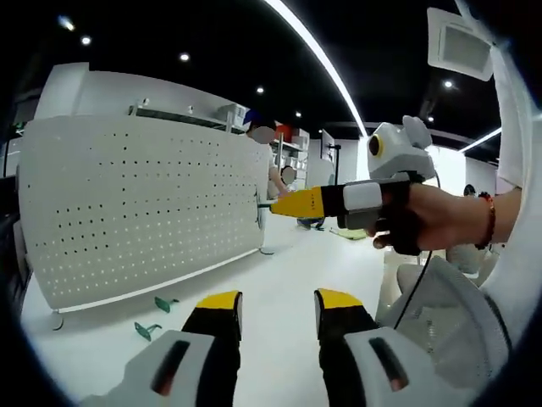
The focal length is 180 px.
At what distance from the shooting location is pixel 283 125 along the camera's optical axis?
180.68 inches

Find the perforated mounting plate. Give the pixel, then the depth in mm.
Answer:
[140, 203], 281 mm

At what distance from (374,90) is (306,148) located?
2.645m

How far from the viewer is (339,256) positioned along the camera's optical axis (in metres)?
0.608

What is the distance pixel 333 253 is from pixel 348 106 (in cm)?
340.4

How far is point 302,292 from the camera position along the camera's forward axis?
0.394 meters

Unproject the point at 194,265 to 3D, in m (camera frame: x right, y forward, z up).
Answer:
(-0.209, 0.413, -0.150)

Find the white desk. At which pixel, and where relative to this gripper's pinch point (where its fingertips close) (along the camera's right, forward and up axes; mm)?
[279, 271], offset (16, 364, -132)

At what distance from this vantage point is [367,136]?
15.421ft

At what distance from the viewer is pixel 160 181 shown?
1.027ft

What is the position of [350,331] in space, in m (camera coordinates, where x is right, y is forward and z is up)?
(0.034, 0.061, -0.056)

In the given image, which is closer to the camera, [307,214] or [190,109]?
[307,214]

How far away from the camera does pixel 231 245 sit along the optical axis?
51.8cm

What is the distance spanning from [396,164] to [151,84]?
320.6cm

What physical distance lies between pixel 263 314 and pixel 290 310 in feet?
0.180

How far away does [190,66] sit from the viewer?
2.065 meters

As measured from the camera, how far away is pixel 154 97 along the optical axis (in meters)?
1.898

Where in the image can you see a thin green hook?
[259,210]
